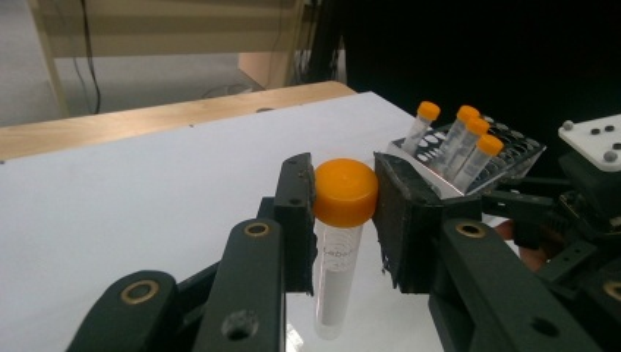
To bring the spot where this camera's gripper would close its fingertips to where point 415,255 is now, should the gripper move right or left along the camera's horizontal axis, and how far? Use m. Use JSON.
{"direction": "right", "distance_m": 0.017}

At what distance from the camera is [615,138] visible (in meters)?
0.189

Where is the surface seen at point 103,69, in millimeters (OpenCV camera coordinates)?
(-1270, -654, 1936)

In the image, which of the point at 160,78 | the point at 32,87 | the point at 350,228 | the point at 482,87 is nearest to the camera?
the point at 350,228

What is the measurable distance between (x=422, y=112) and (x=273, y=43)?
5.232 ft

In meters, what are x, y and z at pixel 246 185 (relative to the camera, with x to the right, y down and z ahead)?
(-0.074, 0.011, 0.371)

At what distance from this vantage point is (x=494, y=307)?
0.165ft

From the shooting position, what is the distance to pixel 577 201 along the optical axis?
0.223 metres

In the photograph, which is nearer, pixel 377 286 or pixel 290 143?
pixel 377 286

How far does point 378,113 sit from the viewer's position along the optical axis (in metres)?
0.606

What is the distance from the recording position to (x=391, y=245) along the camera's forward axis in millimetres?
88

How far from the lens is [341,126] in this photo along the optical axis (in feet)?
1.750

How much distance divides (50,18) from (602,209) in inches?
62.90

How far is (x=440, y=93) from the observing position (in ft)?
3.913

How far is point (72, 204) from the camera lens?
299mm

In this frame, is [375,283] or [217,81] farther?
[217,81]

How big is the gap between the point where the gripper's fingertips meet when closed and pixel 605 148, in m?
0.186

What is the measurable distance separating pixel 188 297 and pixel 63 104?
1700mm

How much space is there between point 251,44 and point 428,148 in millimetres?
1538

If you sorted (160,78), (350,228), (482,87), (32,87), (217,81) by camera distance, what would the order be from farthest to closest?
(217,81) > (160,78) > (32,87) > (482,87) > (350,228)

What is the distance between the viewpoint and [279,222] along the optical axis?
3.08 inches

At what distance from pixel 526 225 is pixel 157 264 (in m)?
0.301

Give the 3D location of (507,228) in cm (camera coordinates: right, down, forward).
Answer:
(16.6, 4.3, 26.5)

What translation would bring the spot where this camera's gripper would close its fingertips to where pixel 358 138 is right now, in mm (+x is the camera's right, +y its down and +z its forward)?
(67, -62, 400)

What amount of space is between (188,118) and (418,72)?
1.022 metres

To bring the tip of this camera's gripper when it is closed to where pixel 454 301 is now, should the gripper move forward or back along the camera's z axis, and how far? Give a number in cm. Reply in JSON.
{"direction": "back", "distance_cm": 4.0}

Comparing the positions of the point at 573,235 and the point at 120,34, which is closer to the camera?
the point at 573,235
